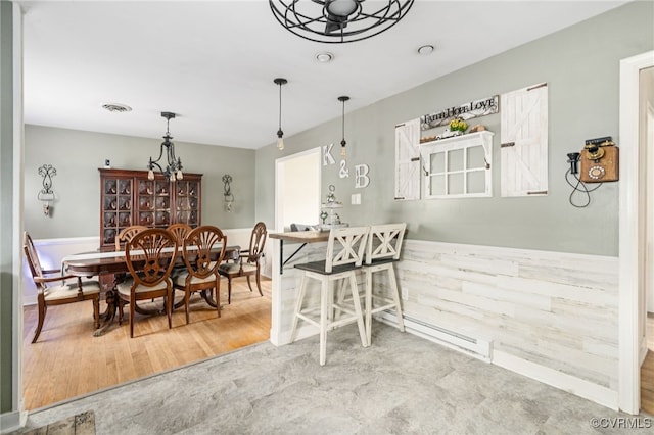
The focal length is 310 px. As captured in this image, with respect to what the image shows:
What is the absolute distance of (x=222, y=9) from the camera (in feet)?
6.10

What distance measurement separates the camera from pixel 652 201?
3.33 metres

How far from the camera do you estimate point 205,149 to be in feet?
18.3

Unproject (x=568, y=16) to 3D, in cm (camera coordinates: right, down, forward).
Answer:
(153, -127, 196)

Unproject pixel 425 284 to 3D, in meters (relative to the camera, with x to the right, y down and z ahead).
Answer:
(0.93, 0.63, 2.92)

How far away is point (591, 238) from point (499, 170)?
2.46ft

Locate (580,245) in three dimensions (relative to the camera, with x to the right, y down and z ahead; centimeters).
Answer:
(165, 18, 202)

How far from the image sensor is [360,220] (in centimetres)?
371

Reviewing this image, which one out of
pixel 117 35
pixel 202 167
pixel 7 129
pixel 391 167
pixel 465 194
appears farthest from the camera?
pixel 202 167

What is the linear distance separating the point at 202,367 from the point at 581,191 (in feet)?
9.70

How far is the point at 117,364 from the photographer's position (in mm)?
2459

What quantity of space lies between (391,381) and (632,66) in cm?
247

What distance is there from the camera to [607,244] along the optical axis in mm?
1914

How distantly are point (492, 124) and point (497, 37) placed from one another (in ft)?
1.98

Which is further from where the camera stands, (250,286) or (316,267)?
(250,286)

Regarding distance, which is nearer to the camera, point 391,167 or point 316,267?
point 316,267

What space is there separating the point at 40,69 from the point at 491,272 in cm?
410

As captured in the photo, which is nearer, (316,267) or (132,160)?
(316,267)

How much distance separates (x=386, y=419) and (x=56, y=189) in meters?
5.15

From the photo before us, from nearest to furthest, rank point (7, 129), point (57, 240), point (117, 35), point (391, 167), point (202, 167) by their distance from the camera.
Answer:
point (7, 129) < point (117, 35) < point (391, 167) < point (57, 240) < point (202, 167)

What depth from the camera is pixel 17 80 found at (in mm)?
1735

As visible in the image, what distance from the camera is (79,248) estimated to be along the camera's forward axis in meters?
4.55

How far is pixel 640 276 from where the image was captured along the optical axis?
6.98 ft
